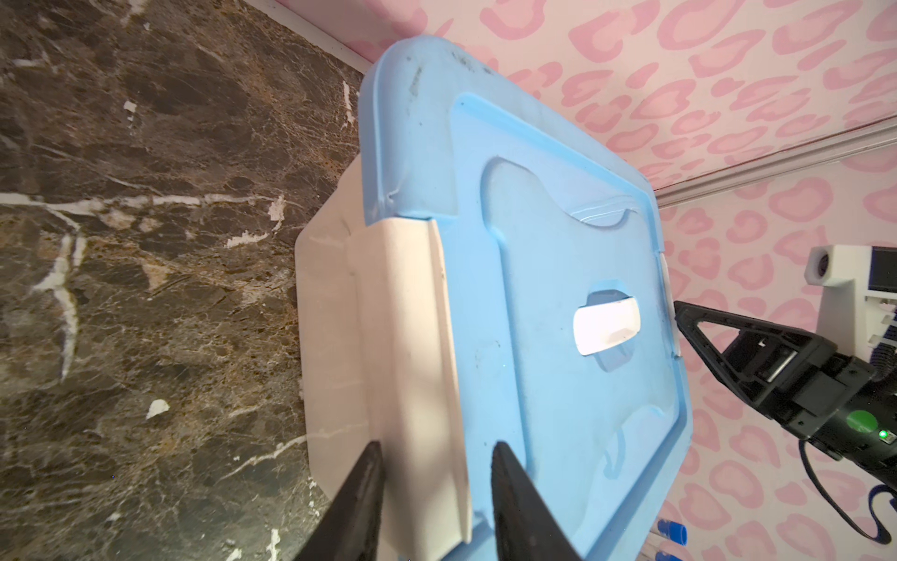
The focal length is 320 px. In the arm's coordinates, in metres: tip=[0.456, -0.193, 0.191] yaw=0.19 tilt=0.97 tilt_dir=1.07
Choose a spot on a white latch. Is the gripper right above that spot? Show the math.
White latch: pixel (408, 316)
Spot straight below the gripper: (432, 461)
Gap right in the picture ~ -0.010 m
Gap up in the picture ~ 0.040 m
Picture right, in the arm's axes = (cos(yaw), sin(yaw)) = (cos(0.19), sin(0.19)) = (0.982, 0.189)
Picture up, in the arm's axes = (-sin(yaw), cos(yaw)) = (-0.189, 0.982)
Move = gap right * picture right + gap up * picture up = -0.010 * (0.982, 0.189) + 0.040 * (-0.189, 0.982) = (-0.017, 0.037) m
New position = tip + move = (0.456, -0.193) + (-0.017, 0.037) = (0.439, -0.156) m
Length of the move = sqrt((-0.017)**2 + 0.037**2) = 0.041 m
Lined up (within 0.02 m)? 0.041 >= 0.02, so no
